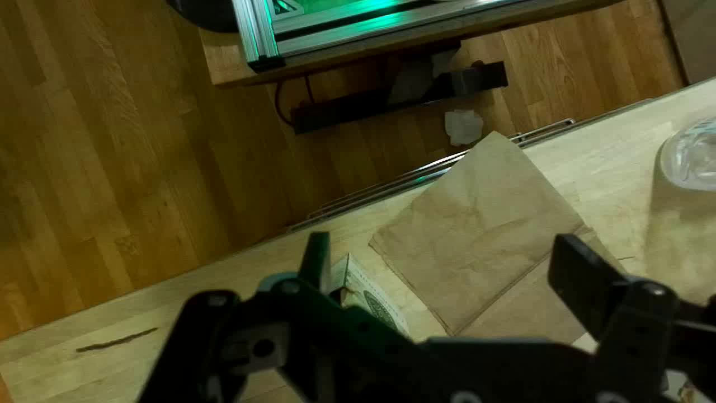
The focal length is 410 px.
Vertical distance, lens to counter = 39cm
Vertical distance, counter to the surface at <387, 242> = 0cm
